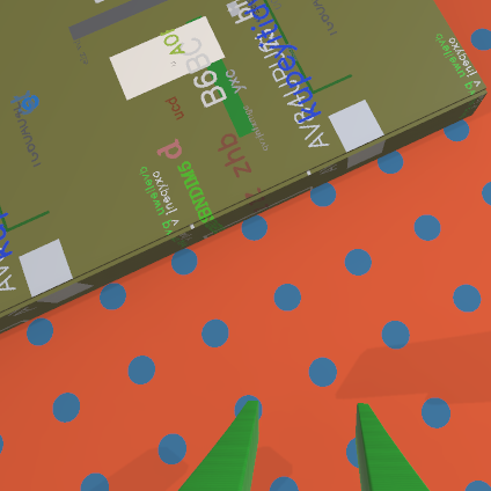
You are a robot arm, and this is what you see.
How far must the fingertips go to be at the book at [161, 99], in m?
0.087 m
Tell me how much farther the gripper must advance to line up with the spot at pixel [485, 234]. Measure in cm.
3.0 cm
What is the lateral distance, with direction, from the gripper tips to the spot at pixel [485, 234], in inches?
Right: 1.9 in
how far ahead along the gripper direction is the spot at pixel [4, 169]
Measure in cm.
2.6 cm
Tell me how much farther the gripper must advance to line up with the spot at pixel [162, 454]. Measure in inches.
0.3 in
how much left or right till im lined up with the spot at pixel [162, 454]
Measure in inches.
Left: 1.4 in
